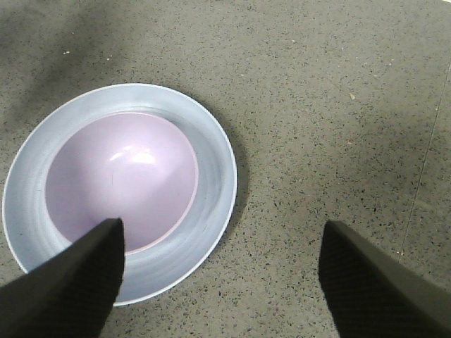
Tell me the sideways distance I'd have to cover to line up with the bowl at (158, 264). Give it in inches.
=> 2.3 to the left
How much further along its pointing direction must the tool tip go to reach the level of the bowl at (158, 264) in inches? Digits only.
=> 6.2
